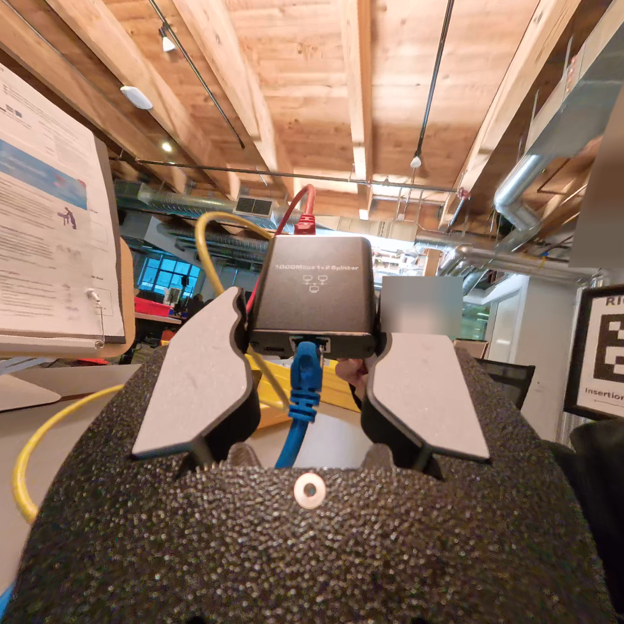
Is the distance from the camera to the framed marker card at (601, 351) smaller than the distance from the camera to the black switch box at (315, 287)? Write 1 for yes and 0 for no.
0
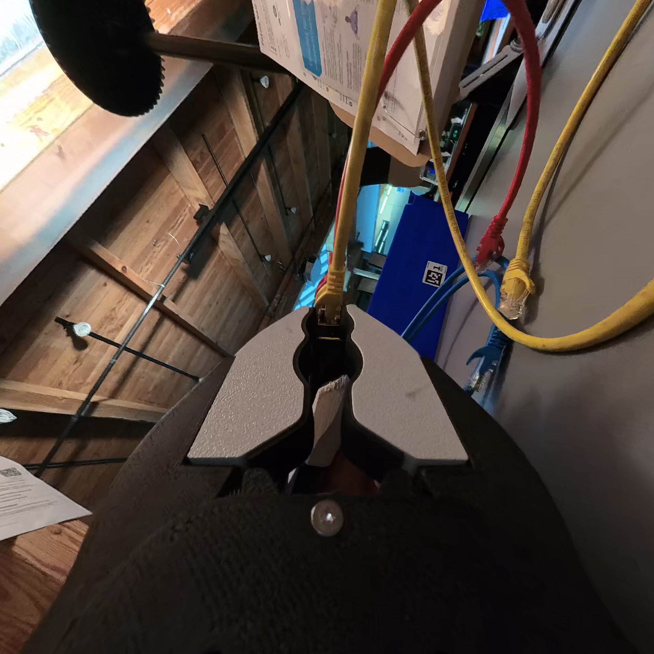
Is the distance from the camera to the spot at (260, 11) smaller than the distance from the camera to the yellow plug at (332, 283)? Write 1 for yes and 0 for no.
0
